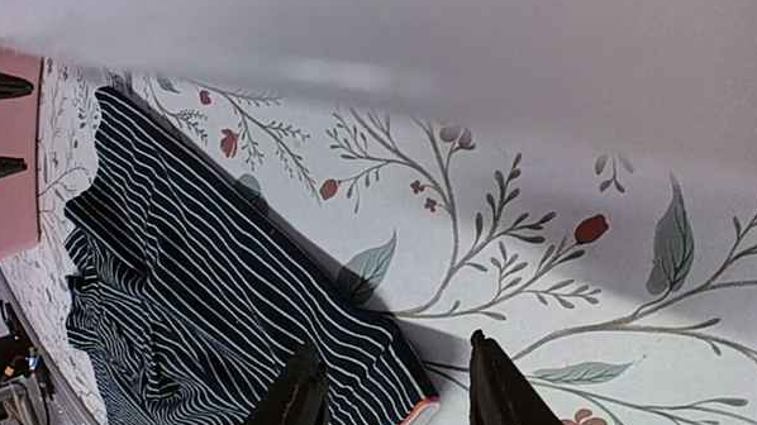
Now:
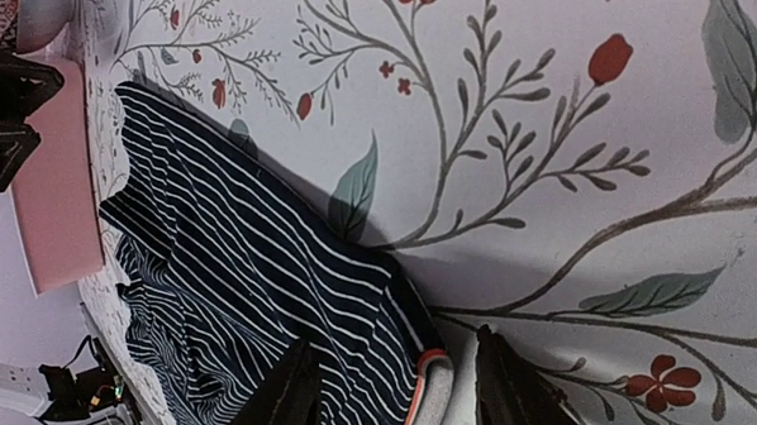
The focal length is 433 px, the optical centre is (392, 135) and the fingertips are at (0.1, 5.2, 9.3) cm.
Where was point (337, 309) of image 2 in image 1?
[335, 352]
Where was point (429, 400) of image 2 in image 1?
out of view
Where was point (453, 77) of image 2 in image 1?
[474, 210]
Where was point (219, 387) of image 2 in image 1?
[176, 389]
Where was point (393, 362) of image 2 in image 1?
[383, 398]
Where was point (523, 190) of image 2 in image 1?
[509, 297]
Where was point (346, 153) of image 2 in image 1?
[365, 238]
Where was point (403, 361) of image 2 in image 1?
[396, 399]
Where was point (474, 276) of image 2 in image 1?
[459, 344]
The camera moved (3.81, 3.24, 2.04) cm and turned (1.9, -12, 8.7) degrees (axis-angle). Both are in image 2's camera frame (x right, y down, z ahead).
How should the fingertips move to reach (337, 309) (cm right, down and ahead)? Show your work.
In image 1: (335, 352)
Lens distortion: large, but it mostly cancels out here
Without the rotation = (335, 352) rotated by (-1.9, 12, -8.7) degrees = (461, 370)
Shift in x = 461 - 337 = 124 px
Pixels from centre = 461 - 392 = 69 px
Depth = (focal length * move right - pixels from centre * move ahead) / shift = (433 * 3.81 - 69 * 2.04) / 124 = (1649.73 - 140.76) / 124 = 1508.97 / 124 = 12.2 cm
Right of the camera: about -1.7 cm
Down from the camera: about 5.2 cm
Offset = (right, down, depth) - fingertips = (-1.7, 5.2, 12.2) - (0.1, 5.2, 9.3) = (-1.8, 0.0, 2.9) cm
Between the fingers? no
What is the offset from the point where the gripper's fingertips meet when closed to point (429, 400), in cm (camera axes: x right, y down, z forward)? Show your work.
In image 1: out of view, so can't triangulate
Estimated depth: about 9.6 cm
Right of the camera: about 1.0 cm
Down from the camera: about 6.7 cm
Offset = (right, down, depth) - fingertips = (1.0, 6.7, 9.6) - (0.1, 5.2, 9.3) = (0.9, 1.5, 0.3) cm
Between the fingers? maybe
